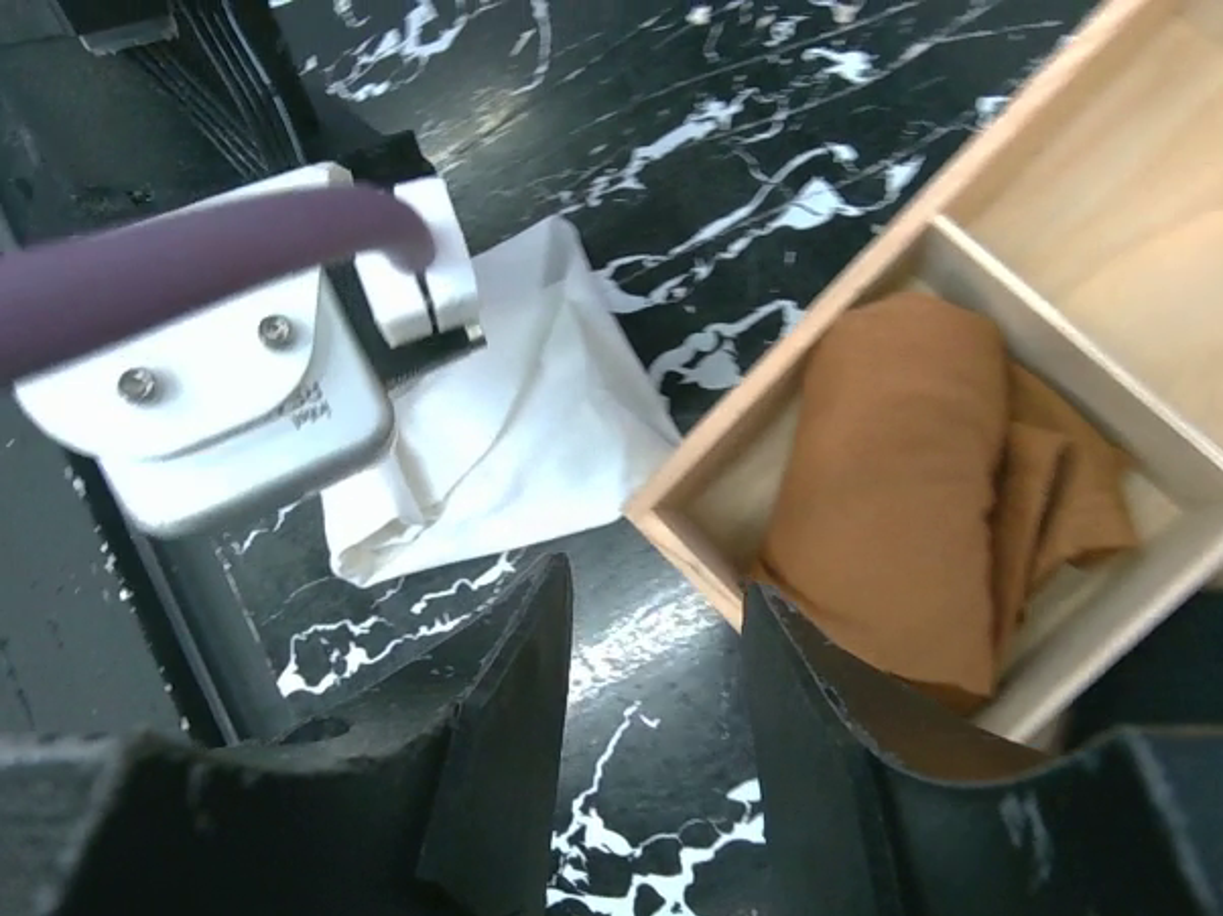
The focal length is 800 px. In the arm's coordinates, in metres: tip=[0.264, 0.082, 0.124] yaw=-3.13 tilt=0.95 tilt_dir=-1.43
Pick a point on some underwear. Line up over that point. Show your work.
Underwear: at (510, 435)
Where the gripper would land: (698, 584)
Gap right in the picture ≈ -0.070 m
Gap up in the picture ≈ 0.049 m
Picture right, in the arm's axes = (cos(yaw), sin(yaw)) = (cos(-3.13), sin(-3.13)) = (-1.000, -0.012)
Picture up, in the arm's axes = (-sin(yaw), cos(yaw)) = (0.012, -1.000)
Move = gap right * picture right + gap up * picture up = -0.070 * (-1.000, -0.012) + 0.049 * (0.012, -1.000) = (0.071, -0.048) m
Goal = tip + move = (0.264, 0.082) + (0.071, -0.048) = (0.335, 0.034) m
Length of the move = sqrt(0.071^2 + (-0.048)^2) = 0.086 m
Lined up before moving (within 0.02 m)? 0.086 >= 0.02, so no
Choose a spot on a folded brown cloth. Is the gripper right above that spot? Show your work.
Folded brown cloth: at (917, 488)
Where the gripper would land: (698, 584)
Gap right in the picture ≈ 0.057 m
Gap up in the picture ≈ 0.024 m
Picture right, in the arm's axes = (cos(yaw), sin(yaw)) = (cos(-3.13), sin(-3.13)) = (-1.000, -0.012)
Picture up, in the arm's axes = (-sin(yaw), cos(yaw)) = (0.012, -1.000)
Move = gap right * picture right + gap up * picture up = 0.057 * (-1.000, -0.012) + 0.024 * (0.012, -1.000) = (-0.057, -0.025) m
Goal = tip + move = (0.264, 0.082) + (-0.057, -0.025) = (0.207, 0.057) m
Length of the move = sqrt((-0.057)^2 + (-0.025)^2) = 0.062 m
Lined up (within 0.02 m)? 0.062 >= 0.02, so no
